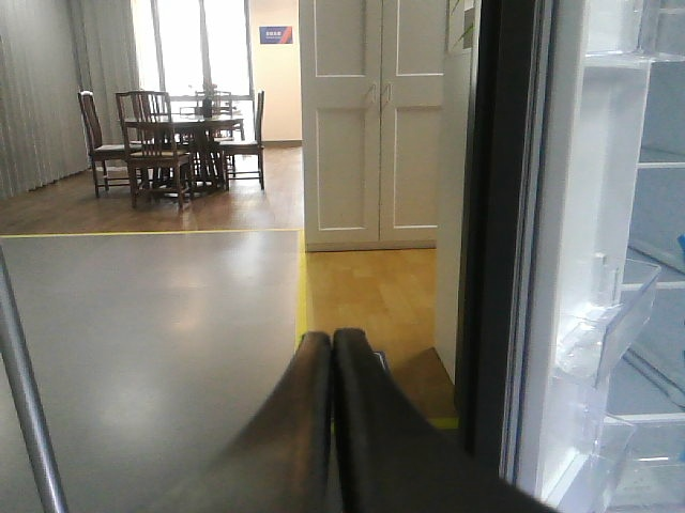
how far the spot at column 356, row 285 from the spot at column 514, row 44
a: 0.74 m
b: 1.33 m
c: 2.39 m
c

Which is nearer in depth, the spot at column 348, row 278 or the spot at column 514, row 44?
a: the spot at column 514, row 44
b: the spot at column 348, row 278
a

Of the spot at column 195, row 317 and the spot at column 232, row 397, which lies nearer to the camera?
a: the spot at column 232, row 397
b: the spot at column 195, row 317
a

